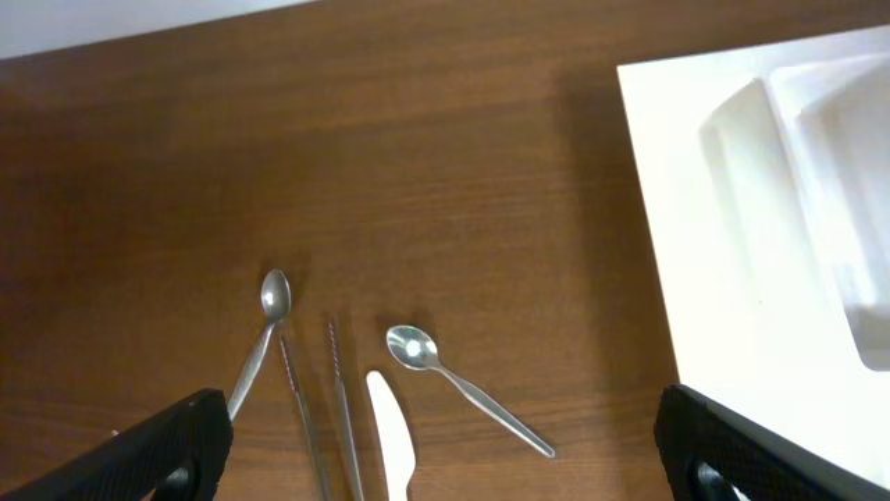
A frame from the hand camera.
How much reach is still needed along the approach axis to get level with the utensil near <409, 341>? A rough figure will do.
20 cm or so.
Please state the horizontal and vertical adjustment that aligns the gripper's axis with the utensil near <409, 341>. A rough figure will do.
Shift 3 cm to the left and 13 cm down.
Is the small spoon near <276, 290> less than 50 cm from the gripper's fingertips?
Yes.
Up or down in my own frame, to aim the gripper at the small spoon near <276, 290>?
Go down.
